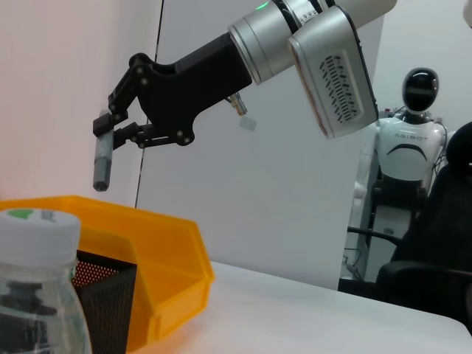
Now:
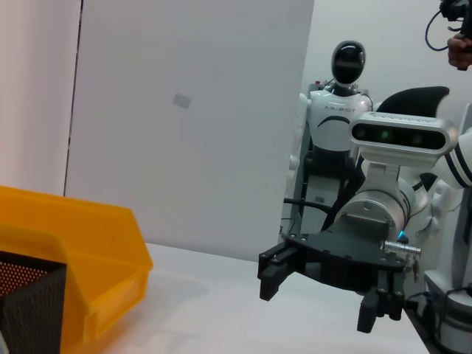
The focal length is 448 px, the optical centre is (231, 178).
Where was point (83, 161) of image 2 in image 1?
[154, 180]
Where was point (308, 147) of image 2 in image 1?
[376, 175]
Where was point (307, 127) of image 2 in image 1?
[375, 155]
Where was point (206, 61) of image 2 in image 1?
[272, 86]
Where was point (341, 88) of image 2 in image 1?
[413, 115]
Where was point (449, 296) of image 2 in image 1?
out of view
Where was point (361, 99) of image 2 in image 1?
[434, 127]
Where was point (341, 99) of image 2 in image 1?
[413, 127]
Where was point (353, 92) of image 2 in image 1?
[426, 120]
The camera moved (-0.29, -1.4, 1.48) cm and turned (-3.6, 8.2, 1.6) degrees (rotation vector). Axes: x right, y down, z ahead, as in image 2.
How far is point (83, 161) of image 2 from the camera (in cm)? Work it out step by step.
In image 1: (154, 180)
Lens distortion: small
Corrected for the turn = (154, 180) rotated by (3.6, -8.2, -1.6) degrees = (85, 154)
Parallax in y = 154 - 161 = -7 px, too small to triangulate
Depth ≈ 79.8 cm
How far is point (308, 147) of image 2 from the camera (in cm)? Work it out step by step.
In image 1: (376, 175)
Lens distortion: small
Corrected for the turn = (376, 175) rotated by (3.6, -8.2, -1.6) degrees = (308, 144)
Parallax in y = 144 - 147 = -3 px, too small to triangulate
Depth ≈ 238.7 cm
